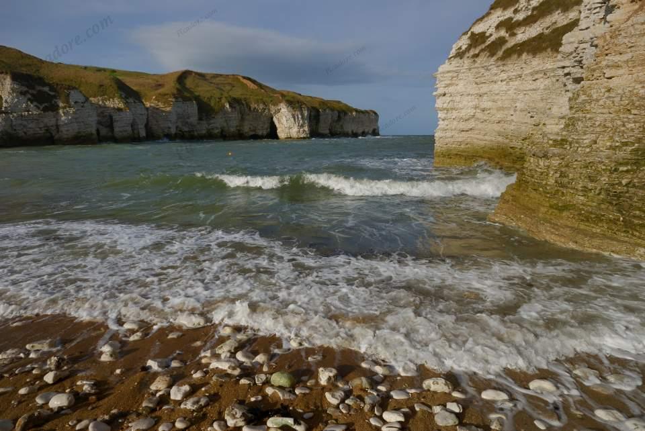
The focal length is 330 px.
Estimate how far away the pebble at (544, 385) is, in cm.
349.2
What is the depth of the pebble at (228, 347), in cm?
418.0
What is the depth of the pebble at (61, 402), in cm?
323.4
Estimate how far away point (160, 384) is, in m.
3.520
